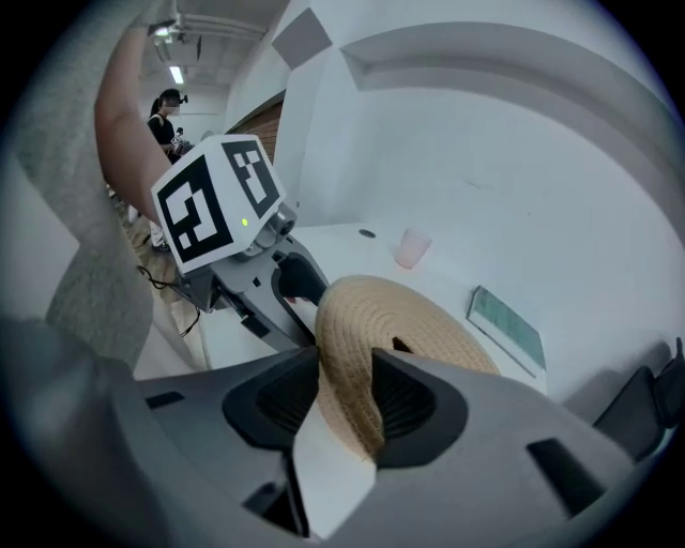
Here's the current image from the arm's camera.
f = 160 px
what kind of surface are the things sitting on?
they're on a white table against a white wall.
Compute the depth of pixel column 482, row 315 in camera coordinates. Use meters. Return JSON.
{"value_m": 0.298}
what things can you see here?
a woven tan item, a pinkish cup, a flat greenish rectangular thing, grippers, a cube with black and white markers, a chair and a person
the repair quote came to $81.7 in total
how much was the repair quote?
the repair quote was $81.7.
Say the depth of the point at column 417, row 322. Use meters. Return JSON.
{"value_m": 0.148}
What's the z-distance of pixel column 463, row 183 from the camera? Use meters. Return JSON.
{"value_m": 0.381}
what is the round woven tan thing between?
it's held between the dark pads of the gripper's jaws.
